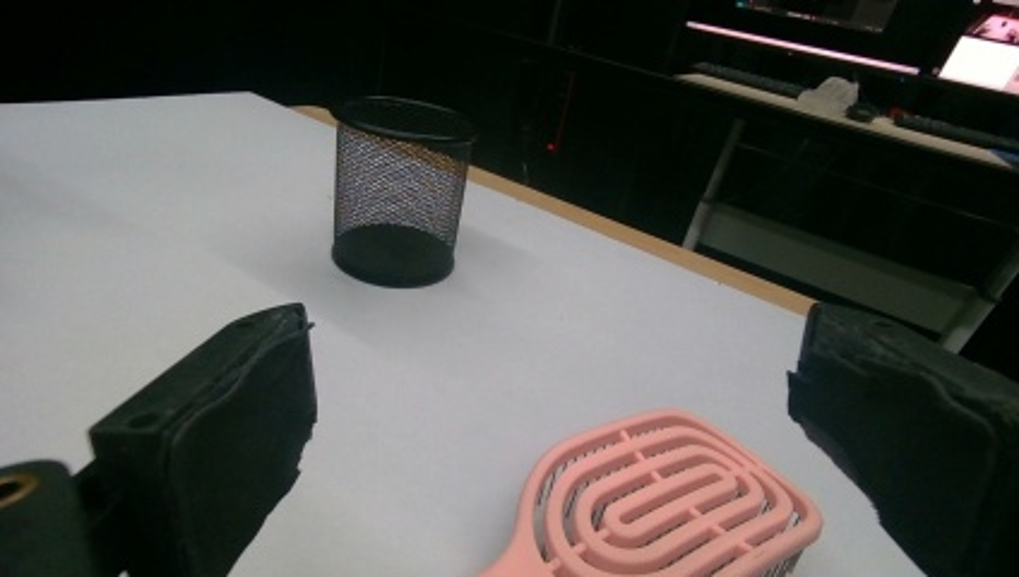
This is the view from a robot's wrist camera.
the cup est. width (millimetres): 77
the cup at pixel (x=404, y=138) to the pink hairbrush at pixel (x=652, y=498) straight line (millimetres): 213
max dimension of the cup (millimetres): 124
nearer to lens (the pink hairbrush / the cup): pink hairbrush
